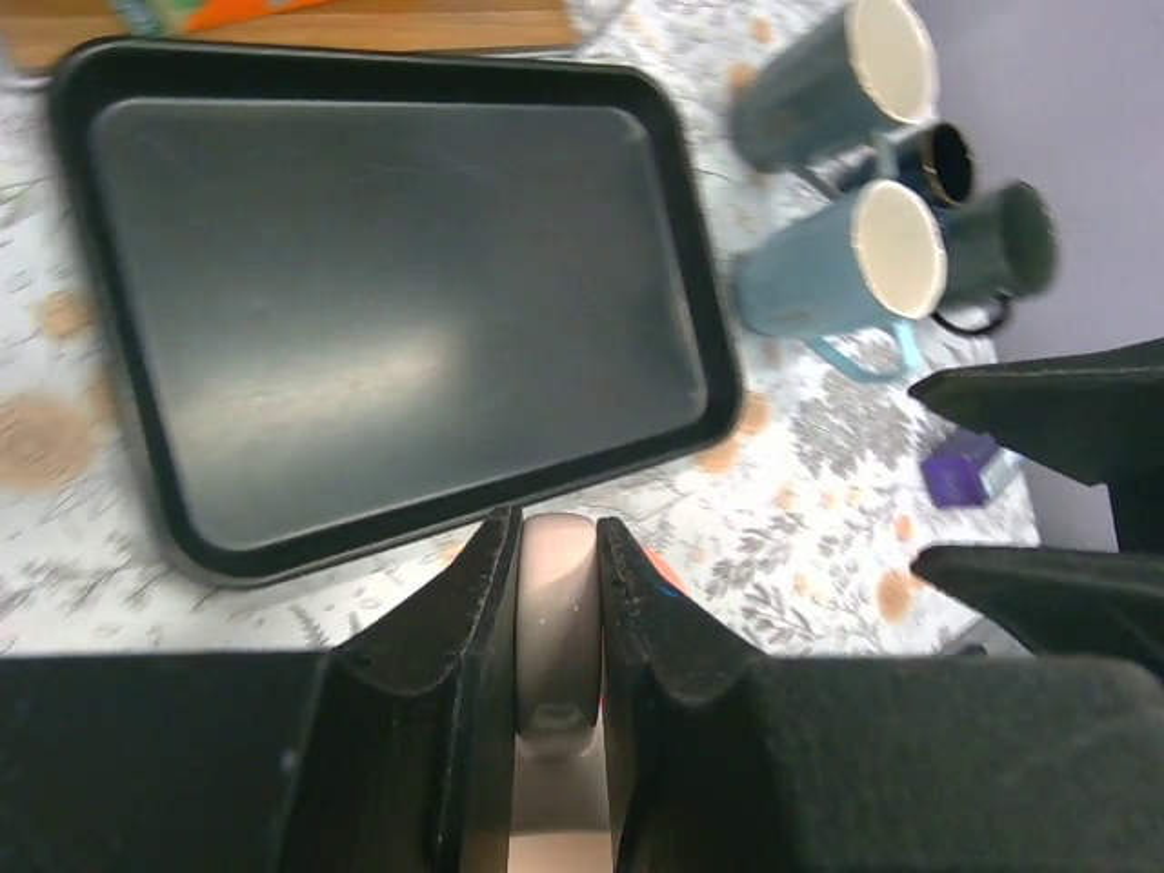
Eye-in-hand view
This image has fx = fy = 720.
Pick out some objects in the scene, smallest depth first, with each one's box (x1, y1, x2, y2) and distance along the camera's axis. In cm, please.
black baking tray: [49, 40, 740, 586]; 35.9 cm
light blue mug: [735, 178, 946, 382]; 41.2 cm
dark green mug: [729, 0, 938, 173]; 42.4 cm
dark blue mug: [833, 122, 975, 213]; 53.3 cm
dark green mug: [935, 182, 1059, 336]; 56.3 cm

